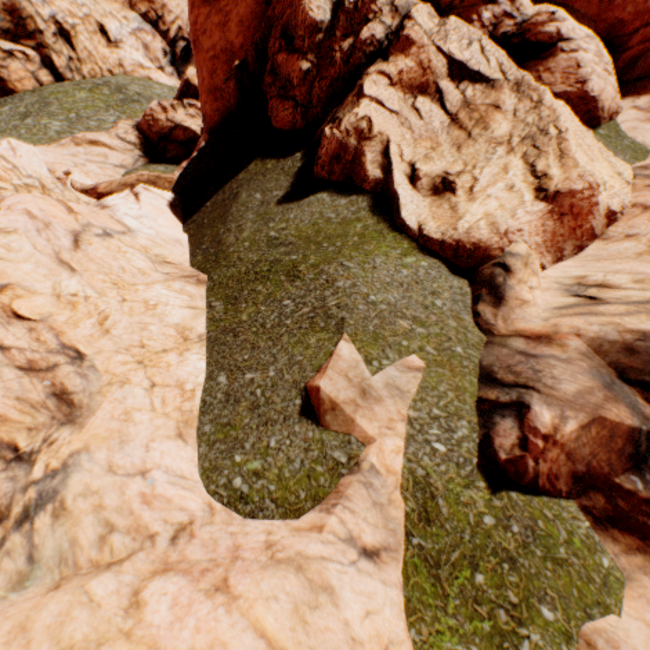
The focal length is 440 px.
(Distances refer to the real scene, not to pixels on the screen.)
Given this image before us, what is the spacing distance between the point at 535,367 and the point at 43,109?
167 feet

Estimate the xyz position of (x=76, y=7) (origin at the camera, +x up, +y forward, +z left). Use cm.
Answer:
(3982, 5211, 3116)

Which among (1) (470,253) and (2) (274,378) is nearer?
(2) (274,378)

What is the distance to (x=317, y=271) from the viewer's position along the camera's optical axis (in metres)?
4.63

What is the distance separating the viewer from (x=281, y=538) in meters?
2.81

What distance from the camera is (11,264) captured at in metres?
4.01

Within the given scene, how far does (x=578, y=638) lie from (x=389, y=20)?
768 centimetres

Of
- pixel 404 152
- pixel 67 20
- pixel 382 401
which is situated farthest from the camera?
pixel 67 20

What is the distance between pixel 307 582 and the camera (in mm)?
2491

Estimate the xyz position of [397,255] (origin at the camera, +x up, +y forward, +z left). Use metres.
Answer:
(0.75, 4.76, -0.75)

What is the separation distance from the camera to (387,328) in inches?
159

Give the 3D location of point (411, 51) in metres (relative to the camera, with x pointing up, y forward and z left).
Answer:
(3.97, 6.46, -1.23)

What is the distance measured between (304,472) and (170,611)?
1.25 meters

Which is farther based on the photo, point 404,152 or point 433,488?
point 404,152

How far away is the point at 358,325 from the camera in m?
4.02

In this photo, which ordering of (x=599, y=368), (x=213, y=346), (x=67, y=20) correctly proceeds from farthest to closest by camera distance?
(x=67, y=20)
(x=213, y=346)
(x=599, y=368)

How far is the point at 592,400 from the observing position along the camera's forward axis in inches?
133

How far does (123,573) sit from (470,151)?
229 inches

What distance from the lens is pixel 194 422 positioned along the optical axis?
3.69 m

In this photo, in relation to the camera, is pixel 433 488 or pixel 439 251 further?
pixel 439 251

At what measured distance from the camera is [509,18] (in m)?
7.81

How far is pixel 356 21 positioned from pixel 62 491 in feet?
24.1

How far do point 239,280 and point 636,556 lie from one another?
13.6 ft
